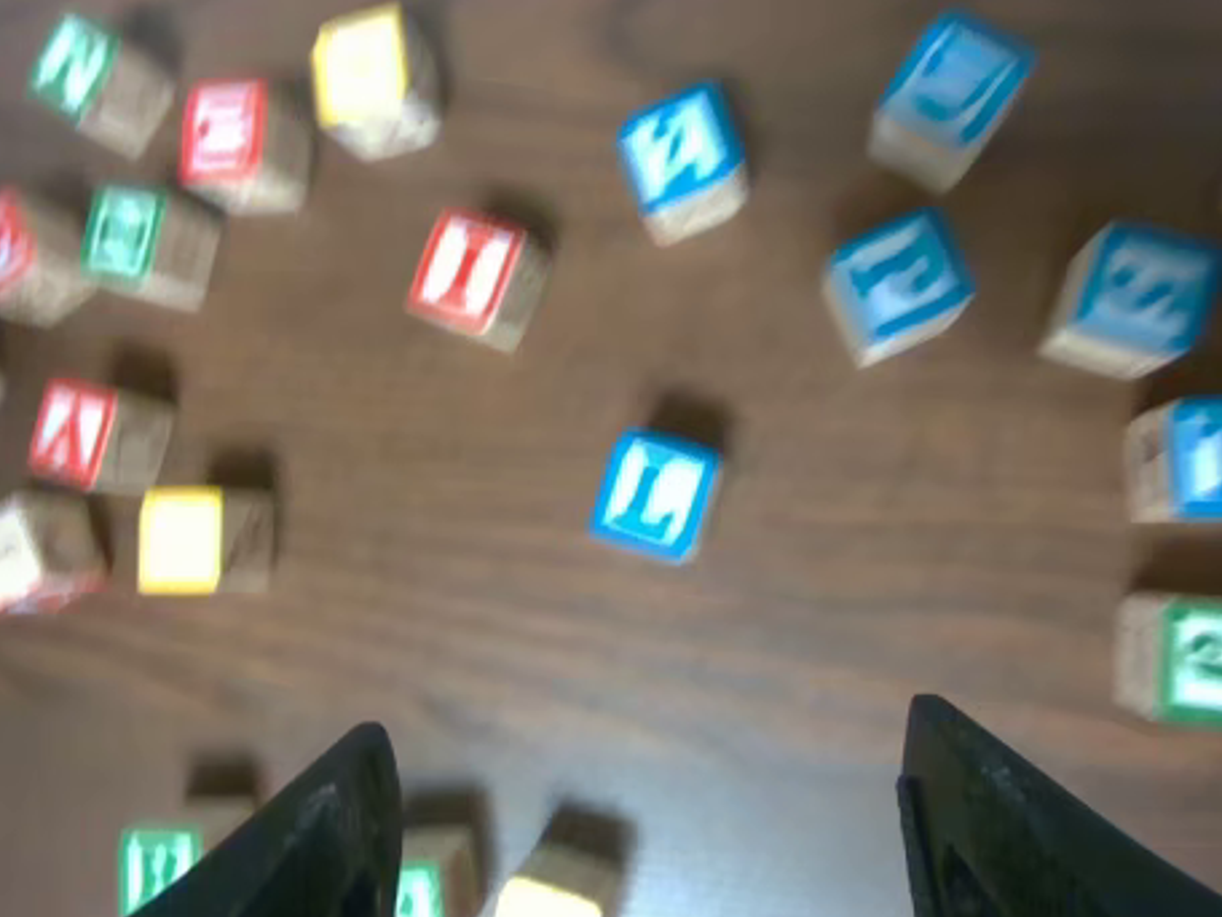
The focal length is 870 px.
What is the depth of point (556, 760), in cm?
28.4
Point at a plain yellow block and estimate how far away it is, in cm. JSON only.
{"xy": [183, 510], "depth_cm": 28.4}
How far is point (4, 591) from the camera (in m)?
0.296
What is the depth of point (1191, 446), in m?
0.225
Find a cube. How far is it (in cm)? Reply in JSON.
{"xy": [944, 108], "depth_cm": 24.3}
